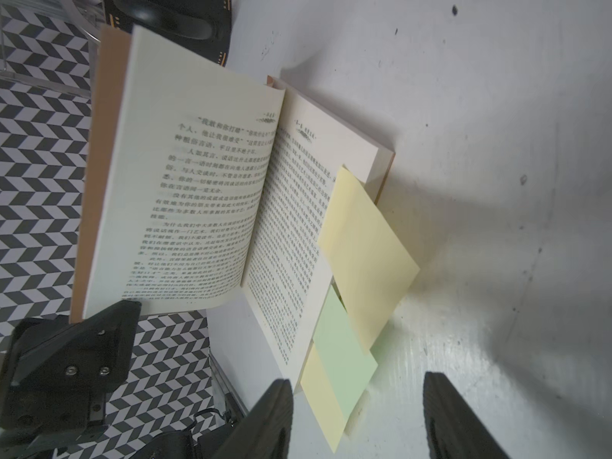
1. What's the depth of the green note in this frame? No need to be exact.
16 cm.
2. Along the viewing direction, how far away is the spot at [121, 272]? No need to be exact.
20 cm.
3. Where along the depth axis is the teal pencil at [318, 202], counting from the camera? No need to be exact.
Not in view.
